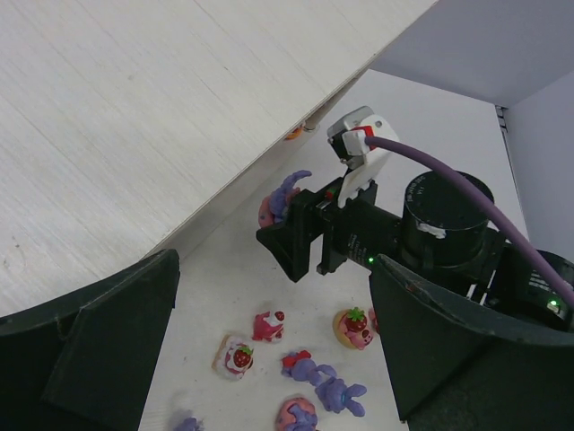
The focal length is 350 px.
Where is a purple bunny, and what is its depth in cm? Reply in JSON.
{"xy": [334, 392], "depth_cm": 47.8}
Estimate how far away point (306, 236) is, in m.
0.332
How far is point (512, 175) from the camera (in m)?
0.864
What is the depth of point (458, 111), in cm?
84.4
